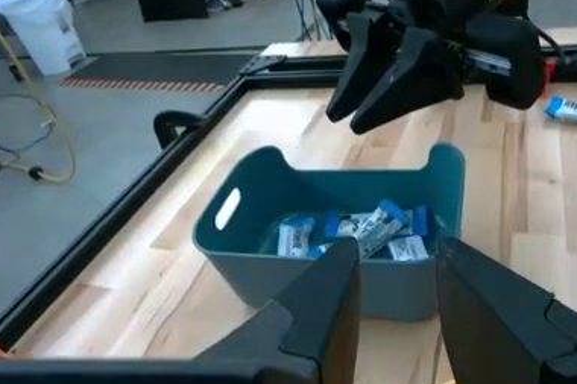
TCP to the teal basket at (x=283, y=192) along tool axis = 34.3 centimetres.
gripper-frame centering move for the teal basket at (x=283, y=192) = Left: 7.9 centimetres, down: 12.5 centimetres.
